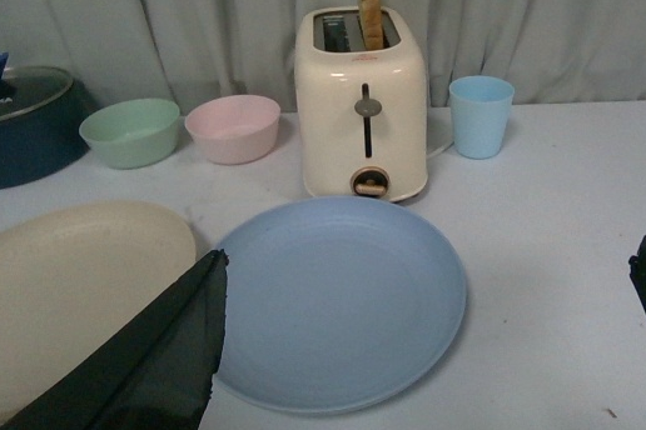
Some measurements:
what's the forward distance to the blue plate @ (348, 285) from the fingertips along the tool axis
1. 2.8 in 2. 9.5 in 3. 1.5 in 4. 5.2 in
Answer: 2
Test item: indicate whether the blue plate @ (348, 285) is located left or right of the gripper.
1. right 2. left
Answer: 2
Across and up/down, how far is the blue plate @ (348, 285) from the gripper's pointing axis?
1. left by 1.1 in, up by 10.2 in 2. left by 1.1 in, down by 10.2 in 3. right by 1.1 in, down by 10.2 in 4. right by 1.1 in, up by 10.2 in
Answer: 2
